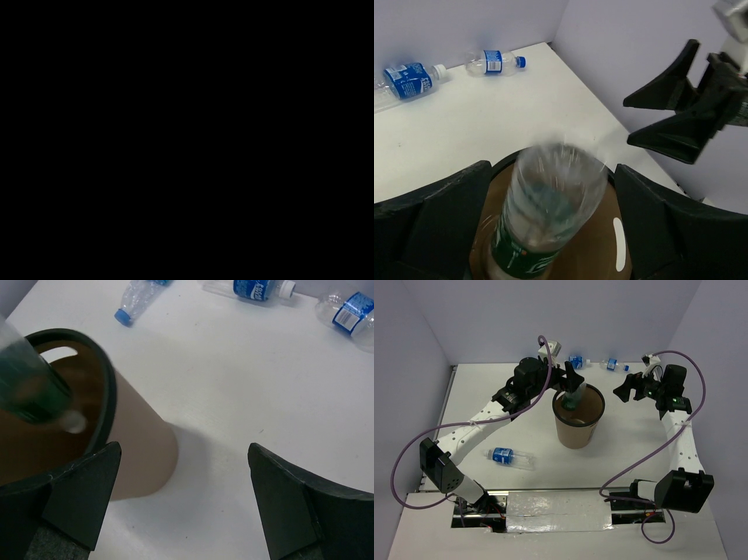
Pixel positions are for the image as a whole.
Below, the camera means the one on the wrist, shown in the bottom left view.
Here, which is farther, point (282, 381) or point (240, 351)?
point (240, 351)

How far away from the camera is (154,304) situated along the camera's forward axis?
55.7 cm

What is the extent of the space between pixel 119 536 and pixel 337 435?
0.41 metres

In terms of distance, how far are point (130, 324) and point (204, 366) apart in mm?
231

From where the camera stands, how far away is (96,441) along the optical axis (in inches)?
7.25

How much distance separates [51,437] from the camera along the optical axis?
0.34 m

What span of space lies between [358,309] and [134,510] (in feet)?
1.68

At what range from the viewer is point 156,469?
13.78 inches

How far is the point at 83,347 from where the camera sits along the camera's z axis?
0.25 m

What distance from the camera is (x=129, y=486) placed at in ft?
0.97

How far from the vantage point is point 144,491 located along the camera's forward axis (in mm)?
366

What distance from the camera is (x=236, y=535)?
36.2cm

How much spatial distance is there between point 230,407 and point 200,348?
5.93 inches

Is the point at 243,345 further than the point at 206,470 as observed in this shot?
Yes

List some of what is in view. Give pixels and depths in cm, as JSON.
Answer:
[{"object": "bin", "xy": [140, 455], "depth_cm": 28.1}]

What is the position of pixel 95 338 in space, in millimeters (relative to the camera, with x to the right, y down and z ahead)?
(-242, -200, 570)

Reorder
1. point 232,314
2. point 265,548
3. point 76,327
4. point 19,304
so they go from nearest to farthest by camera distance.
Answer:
point 265,548 < point 232,314 < point 76,327 < point 19,304

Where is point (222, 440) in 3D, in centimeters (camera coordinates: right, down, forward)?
(5.5, 4.0, 41.4)
